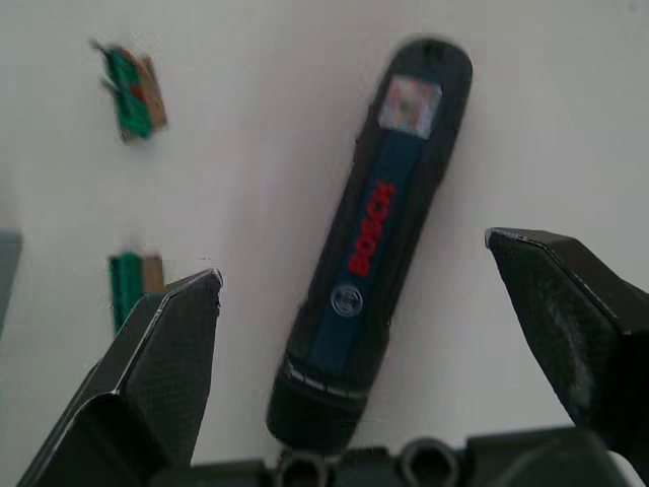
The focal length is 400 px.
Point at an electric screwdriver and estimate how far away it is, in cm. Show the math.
Location: (339, 339)
Opposite edges: (329, 231), (410, 259)
Span in pixels = √((410 - 329)² + (259 - 231)²) = 86 px
Real span ≈ 3.2 cm
Distance = focal length · real span / span in pixels = 400 · 3.2 / 86 = 14.9 cm
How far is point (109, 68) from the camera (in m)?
0.188
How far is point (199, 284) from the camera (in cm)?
9.3
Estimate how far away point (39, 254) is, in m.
0.204
